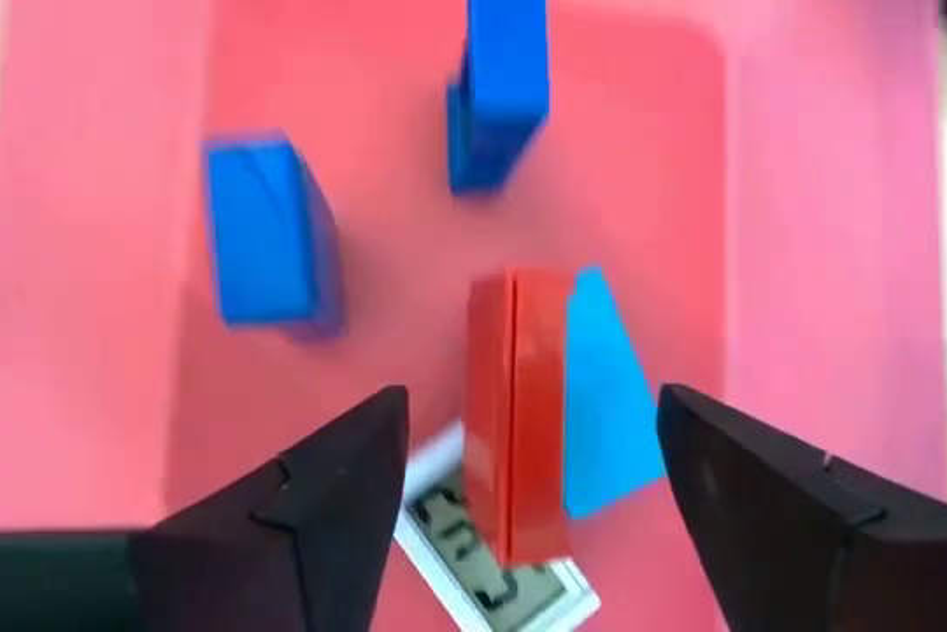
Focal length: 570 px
Side of the light blue block with respect to the end effector: left or right? Reply in plain English.
Right, that's it.
How far is the light blue block in front of your fingers, counting only the direction they point? (Unit: centimetres) Reply in plain English.
About 4.1 cm along the axis.
